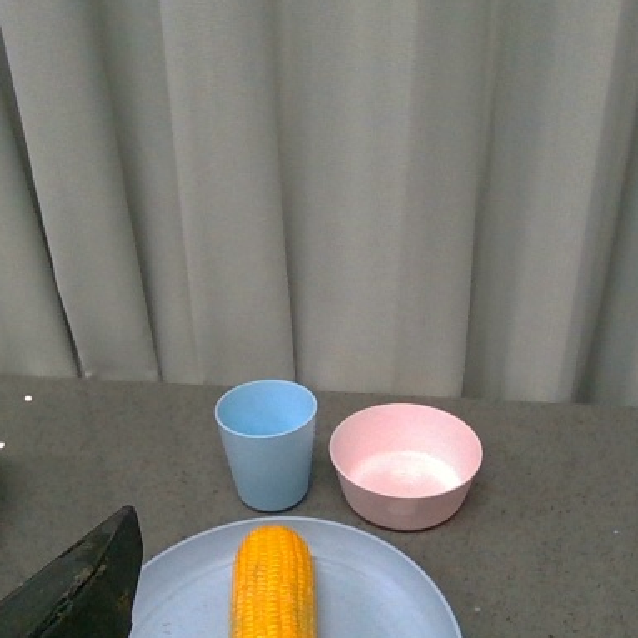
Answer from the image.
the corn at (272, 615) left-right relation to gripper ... Left
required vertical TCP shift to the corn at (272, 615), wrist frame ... Down: 24.0 cm
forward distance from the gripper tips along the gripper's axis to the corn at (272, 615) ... 18.3 cm
